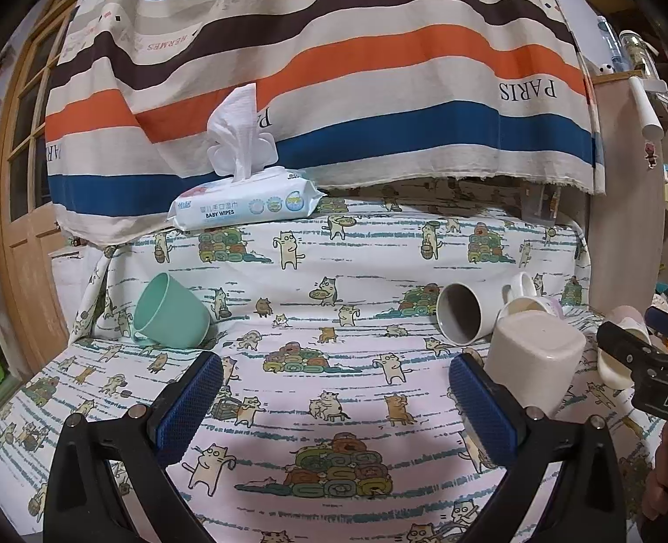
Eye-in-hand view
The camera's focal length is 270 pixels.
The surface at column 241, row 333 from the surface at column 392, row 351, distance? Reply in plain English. Around 0.204 m.
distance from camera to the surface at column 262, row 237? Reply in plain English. Estimated at 0.348 m.
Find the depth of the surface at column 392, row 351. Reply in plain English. 0.308 m.
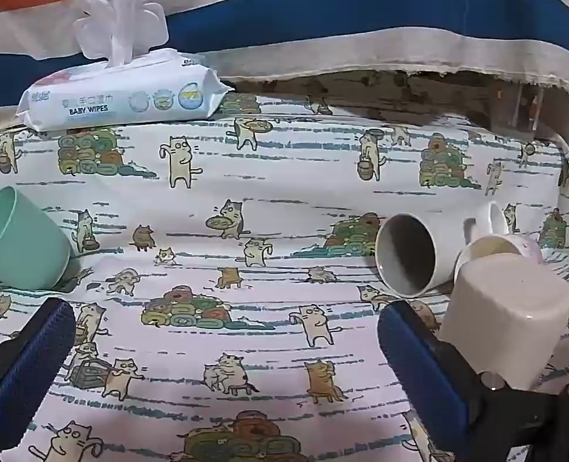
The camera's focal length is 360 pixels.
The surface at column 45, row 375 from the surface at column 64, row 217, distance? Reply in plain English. Around 0.318 m.
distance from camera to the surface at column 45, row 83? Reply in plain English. Estimated at 0.277 m.
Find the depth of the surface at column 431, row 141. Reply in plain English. 0.383 m.
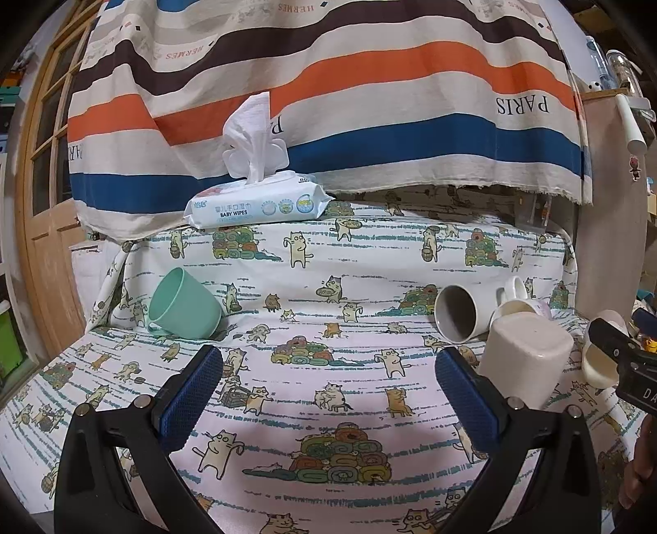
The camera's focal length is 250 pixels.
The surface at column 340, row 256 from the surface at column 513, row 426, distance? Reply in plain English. Around 0.313 m.
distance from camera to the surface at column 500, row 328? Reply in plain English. Estimated at 0.146 m.
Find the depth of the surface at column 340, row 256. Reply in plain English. 0.352 m.
